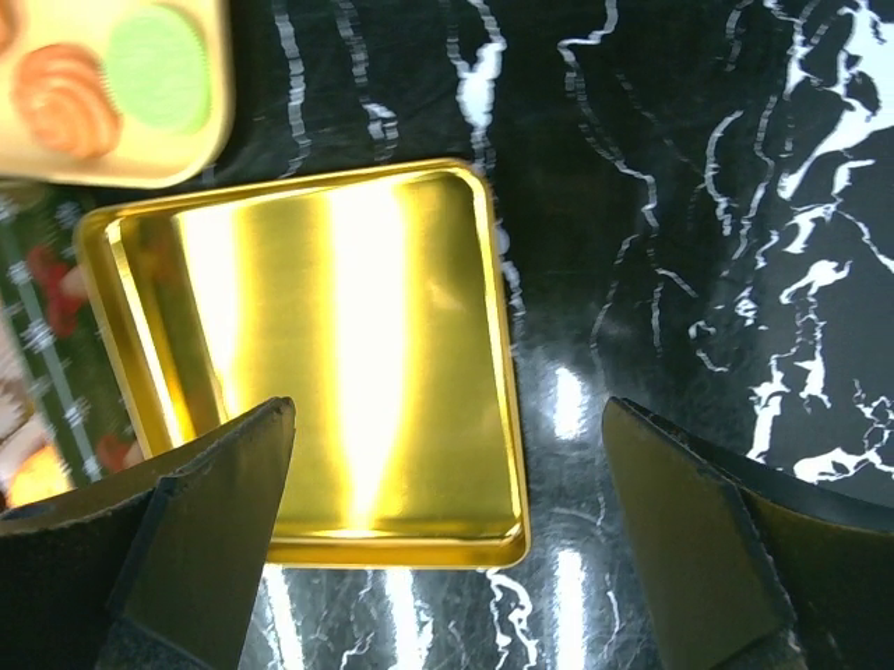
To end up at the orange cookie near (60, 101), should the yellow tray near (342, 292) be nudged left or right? left
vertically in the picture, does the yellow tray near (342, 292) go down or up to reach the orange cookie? up
